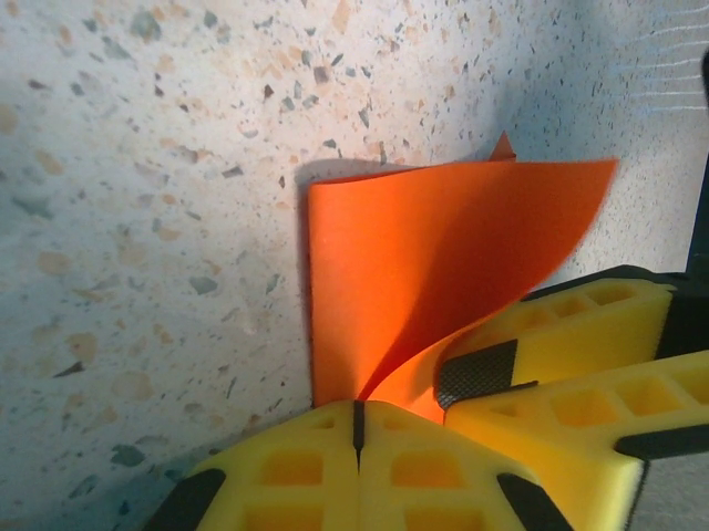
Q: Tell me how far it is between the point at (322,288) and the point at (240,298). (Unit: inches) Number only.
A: 0.7
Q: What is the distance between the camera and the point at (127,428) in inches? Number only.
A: 2.4
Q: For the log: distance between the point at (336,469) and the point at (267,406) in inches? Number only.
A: 0.8
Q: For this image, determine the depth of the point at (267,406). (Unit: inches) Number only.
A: 3.1
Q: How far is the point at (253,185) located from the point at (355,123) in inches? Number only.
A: 1.0
